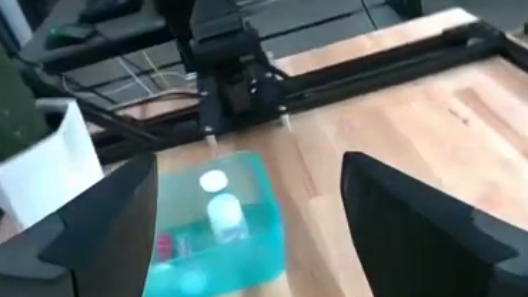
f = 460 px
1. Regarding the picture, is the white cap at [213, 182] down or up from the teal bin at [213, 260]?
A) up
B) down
A
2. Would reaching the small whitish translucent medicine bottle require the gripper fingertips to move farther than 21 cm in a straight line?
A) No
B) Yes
B
